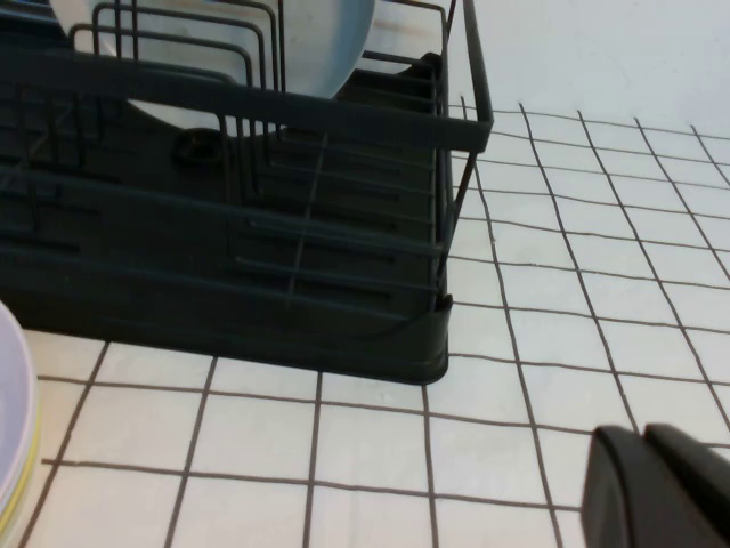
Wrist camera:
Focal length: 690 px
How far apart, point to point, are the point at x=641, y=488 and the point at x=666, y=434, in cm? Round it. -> roughly 2 centimetres
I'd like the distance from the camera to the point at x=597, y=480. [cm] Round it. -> roughly 11 centimetres
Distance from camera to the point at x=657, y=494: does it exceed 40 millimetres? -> yes
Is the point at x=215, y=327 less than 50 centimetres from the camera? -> yes
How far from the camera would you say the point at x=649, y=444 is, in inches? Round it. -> roughly 4 inches
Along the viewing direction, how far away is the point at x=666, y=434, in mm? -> roughly 108 millimetres
